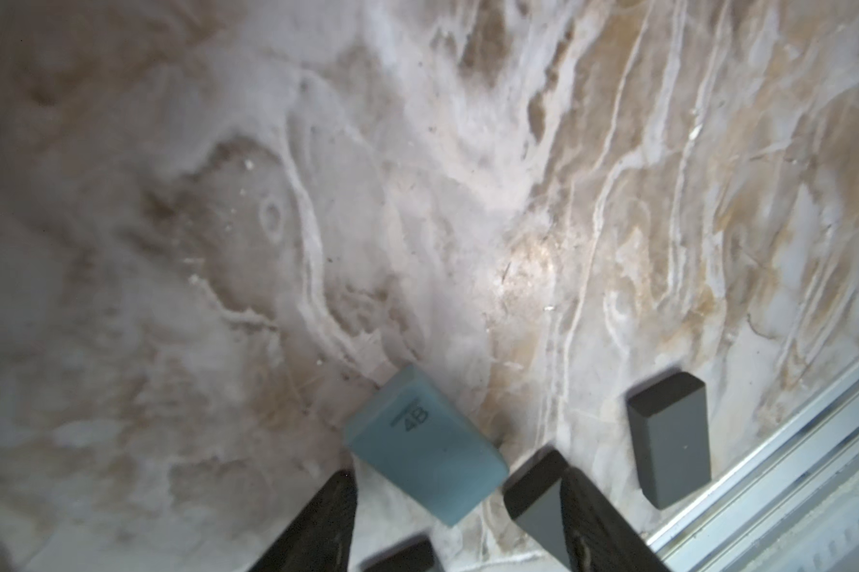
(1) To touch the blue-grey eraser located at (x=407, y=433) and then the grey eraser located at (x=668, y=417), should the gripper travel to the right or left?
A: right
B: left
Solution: A
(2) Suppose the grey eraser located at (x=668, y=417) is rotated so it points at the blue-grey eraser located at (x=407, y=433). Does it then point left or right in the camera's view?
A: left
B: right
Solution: A
